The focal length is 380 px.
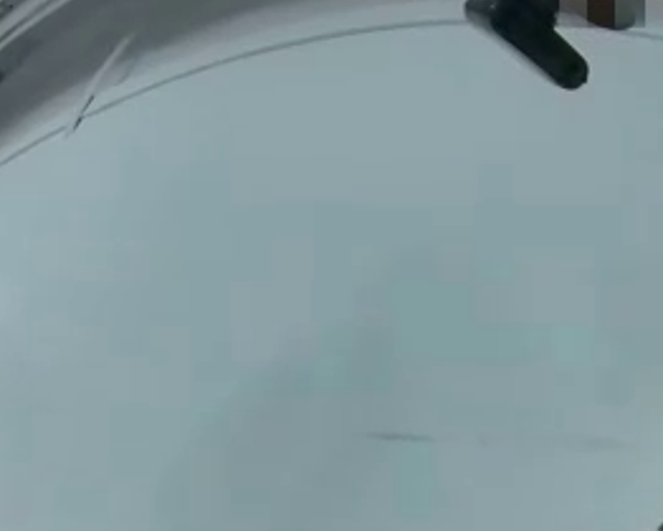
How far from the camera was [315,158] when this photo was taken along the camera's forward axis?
2.566ft

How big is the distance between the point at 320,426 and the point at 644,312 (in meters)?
0.490

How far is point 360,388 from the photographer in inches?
19.61

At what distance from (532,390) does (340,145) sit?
22.60 inches

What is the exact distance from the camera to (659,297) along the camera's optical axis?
17.84 inches

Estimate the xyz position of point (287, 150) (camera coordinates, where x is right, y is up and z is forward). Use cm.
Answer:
(-9.0, 23.8, 81.9)

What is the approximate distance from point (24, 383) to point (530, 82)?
126.2 centimetres

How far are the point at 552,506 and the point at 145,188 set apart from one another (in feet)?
3.348

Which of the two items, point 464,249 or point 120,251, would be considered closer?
point 464,249

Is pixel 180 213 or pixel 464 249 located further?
pixel 180 213

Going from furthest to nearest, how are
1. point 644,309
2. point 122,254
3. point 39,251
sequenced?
point 39,251, point 122,254, point 644,309

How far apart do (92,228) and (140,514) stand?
703mm

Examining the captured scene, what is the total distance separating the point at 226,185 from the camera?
81.3cm

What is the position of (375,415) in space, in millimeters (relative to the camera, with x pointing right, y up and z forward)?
(58, -195, 470)

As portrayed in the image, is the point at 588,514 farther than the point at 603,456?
No

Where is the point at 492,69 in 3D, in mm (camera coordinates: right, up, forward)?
(335, 447, 816)

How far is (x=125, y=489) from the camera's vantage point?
0.505 meters

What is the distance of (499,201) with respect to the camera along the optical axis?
2.009ft

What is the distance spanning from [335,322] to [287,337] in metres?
0.078

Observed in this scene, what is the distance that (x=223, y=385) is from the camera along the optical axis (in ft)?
1.834

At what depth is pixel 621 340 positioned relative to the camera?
0.436m

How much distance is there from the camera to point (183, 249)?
2.459 ft

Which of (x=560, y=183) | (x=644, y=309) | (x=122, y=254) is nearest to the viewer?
(x=644, y=309)
